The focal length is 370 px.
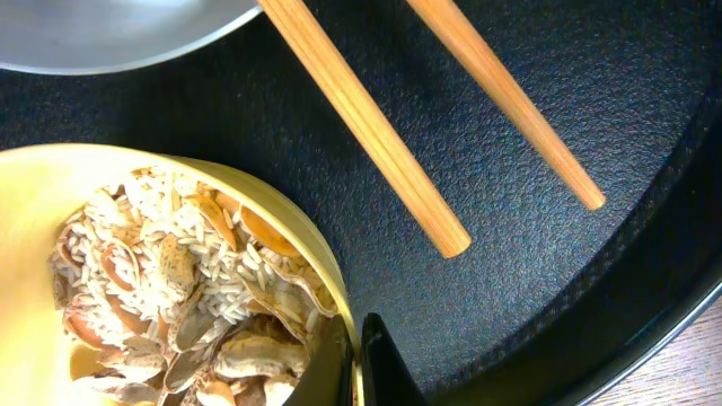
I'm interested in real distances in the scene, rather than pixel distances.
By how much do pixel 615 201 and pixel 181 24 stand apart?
13.9cm

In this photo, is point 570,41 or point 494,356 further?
point 494,356

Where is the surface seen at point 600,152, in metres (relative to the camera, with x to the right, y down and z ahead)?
(0.073, -0.016, 0.112)

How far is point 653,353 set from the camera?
0.110 meters

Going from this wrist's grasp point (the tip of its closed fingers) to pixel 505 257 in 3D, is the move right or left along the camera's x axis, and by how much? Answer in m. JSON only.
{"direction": "right", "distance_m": 0.050}

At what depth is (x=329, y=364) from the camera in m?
0.067

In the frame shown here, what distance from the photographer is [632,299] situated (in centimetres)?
11.6

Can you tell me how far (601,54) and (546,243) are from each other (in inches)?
2.32

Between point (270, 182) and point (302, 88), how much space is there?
0.103 ft

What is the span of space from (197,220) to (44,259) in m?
0.053

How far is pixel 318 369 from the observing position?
0.214ft

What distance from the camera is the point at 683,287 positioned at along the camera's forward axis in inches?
4.22

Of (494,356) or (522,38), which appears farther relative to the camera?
(494,356)

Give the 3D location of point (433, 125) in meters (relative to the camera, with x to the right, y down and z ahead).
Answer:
(0.022, -0.024, 0.112)

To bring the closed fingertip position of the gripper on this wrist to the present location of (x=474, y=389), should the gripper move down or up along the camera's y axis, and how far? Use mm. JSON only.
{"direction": "down", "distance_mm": 37}

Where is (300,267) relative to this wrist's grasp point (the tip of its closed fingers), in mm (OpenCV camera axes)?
(-17, -15, 14)

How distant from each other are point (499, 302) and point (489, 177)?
0.047 metres

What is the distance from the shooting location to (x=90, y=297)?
11.8 cm

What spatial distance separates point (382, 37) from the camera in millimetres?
104

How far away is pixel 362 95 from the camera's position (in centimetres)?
7.9

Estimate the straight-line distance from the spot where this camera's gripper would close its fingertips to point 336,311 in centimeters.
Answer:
1.1

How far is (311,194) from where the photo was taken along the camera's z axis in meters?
0.120

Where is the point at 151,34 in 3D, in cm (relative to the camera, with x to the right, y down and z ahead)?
(-5.7, -4.6, 9.8)

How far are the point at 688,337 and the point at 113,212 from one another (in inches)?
8.13
